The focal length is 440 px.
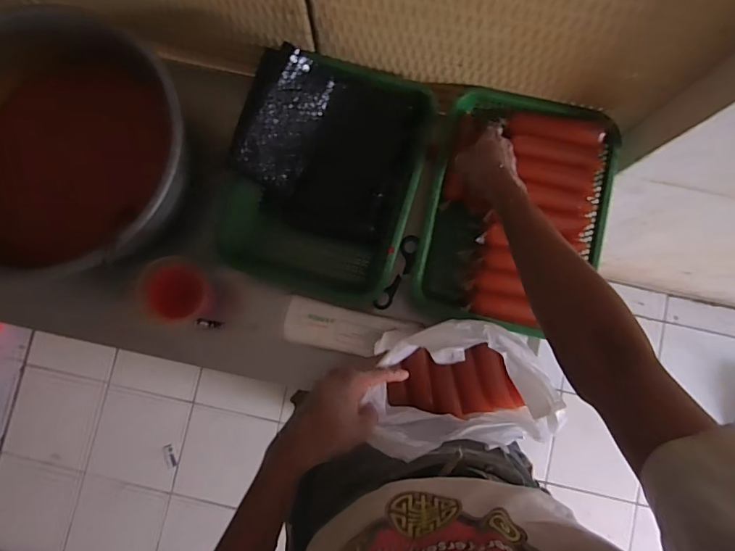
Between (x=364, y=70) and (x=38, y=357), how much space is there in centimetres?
152.9

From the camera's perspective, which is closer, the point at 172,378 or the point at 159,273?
the point at 159,273

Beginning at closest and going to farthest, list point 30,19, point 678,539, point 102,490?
point 678,539, point 30,19, point 102,490

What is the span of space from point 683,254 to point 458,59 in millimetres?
971

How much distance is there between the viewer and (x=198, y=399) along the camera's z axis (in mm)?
1508

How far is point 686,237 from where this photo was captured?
116.9 cm

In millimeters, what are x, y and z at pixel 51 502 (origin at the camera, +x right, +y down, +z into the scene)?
(-1031, 741, 1443)

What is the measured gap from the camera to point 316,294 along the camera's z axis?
0.718 meters

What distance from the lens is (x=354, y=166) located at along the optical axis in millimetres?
691

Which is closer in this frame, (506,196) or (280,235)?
(506,196)

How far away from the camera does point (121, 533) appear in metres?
1.440

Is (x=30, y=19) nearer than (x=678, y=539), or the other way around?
(x=678, y=539)

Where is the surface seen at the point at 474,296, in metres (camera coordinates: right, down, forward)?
(0.160, 0.032, 0.662)

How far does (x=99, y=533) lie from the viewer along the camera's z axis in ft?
4.720

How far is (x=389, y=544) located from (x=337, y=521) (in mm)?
86

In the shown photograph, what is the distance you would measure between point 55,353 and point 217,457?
66.1 cm

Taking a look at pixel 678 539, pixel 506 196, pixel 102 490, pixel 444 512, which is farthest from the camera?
pixel 102 490

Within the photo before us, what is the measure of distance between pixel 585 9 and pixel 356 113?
1.043ft

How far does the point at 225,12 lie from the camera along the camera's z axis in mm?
641

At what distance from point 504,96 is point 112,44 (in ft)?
1.896

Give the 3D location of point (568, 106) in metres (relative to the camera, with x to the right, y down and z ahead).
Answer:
(0.308, -0.258, 0.679)

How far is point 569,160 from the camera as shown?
2.213 feet

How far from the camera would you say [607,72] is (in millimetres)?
593
